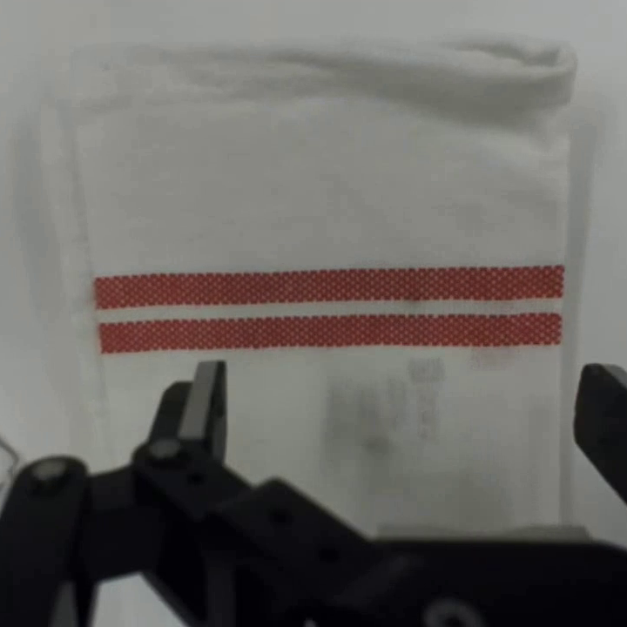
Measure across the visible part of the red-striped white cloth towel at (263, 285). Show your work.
Actual span ≈ 16.4 cm
Opposite edges: (67, 287), (563, 283)
Apparent span = sqrt((563 - 67)^2 + (287 - 283)^2) = 496 px
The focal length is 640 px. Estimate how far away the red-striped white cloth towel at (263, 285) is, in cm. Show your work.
Distance from the camera = focal length * actual span / apparent span = 640 * 16.4 / 496 = 21.2 cm
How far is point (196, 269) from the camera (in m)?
0.210
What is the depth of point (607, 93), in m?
0.194
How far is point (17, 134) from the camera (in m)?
0.206
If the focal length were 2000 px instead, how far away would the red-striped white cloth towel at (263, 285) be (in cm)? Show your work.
Distance from the camera = focal length * actual span / apparent span = 2000 * 16.4 / 496 = 66.1 cm
